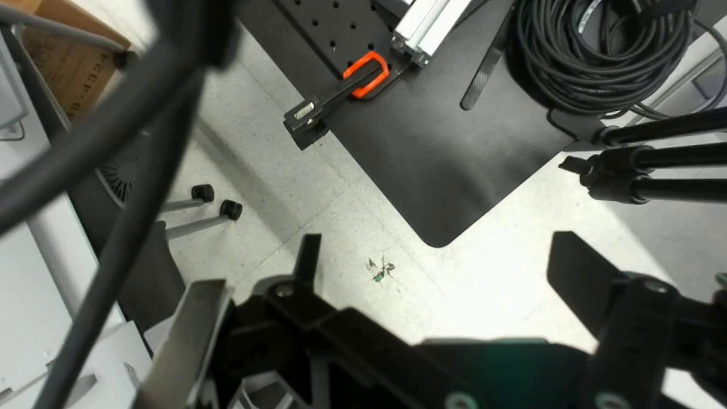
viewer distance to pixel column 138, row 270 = 28 in.
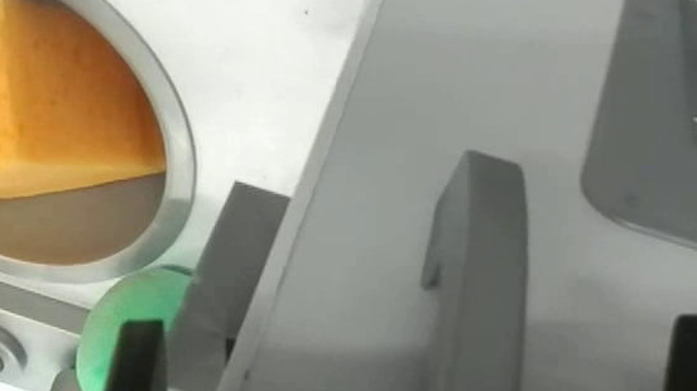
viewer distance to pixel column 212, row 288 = 9 in.
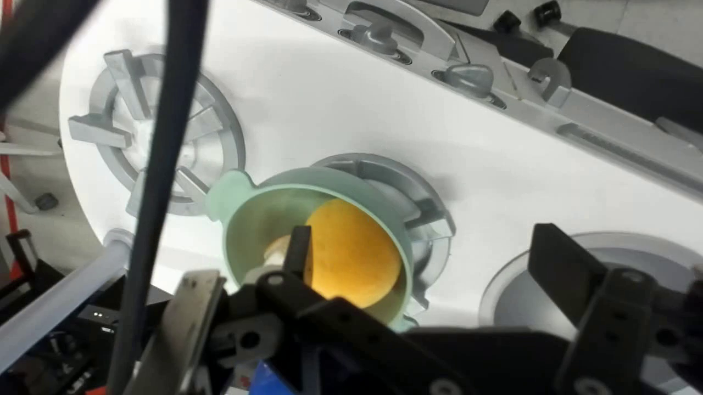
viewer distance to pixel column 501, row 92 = 13 in.
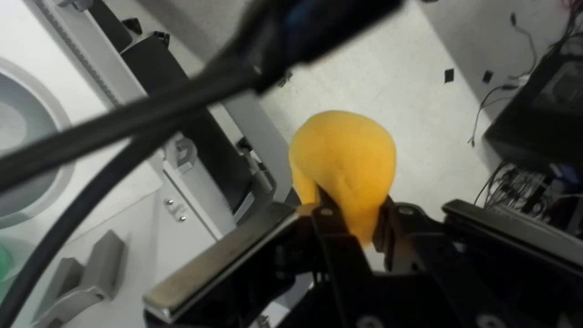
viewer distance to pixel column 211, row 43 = 46 in.
